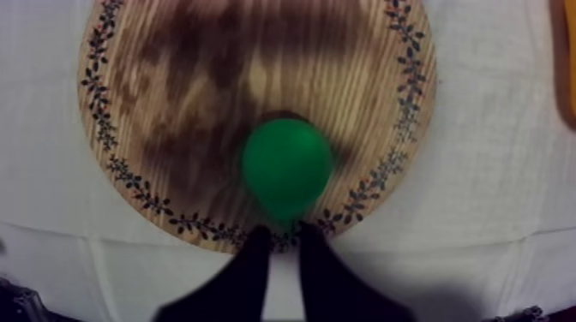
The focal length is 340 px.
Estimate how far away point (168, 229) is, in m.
0.277
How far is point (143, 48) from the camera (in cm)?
24.4
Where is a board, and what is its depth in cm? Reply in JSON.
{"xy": [198, 76], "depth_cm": 25.3}
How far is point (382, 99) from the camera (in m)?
0.252
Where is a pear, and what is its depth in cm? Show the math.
Pixel: (287, 167)
Edge pixels: (256, 202), (315, 127)
Apparent size = √((315 − 256)² + (202 − 127)²) = 95 px
Real size ≈ 6.7 cm
Distance from the camera = focal length × real size ÷ apparent size = 340 × 6.7 ÷ 95 = 24.0 cm
